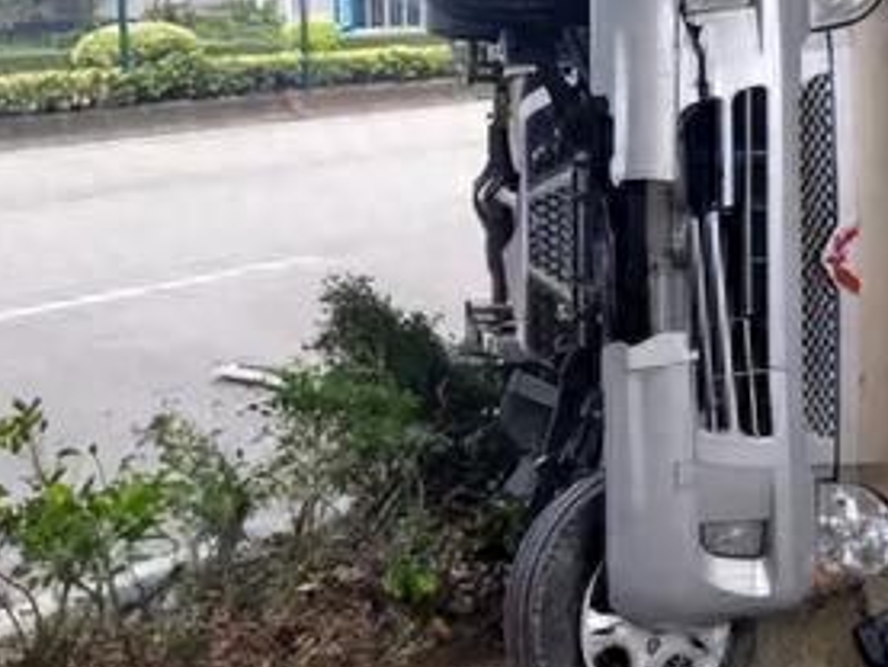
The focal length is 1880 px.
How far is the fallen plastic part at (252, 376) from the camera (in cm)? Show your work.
Opposite edges: (212, 372), (283, 379)
True size ≈ 29.7 cm
Size in the image = sqrt((283 - 212)^2 + (379 - 372)^2) = 71 px
Distance from the camera = focal length * true size / size in the image = 1880 * 29.7 / 71 = 786.4 cm
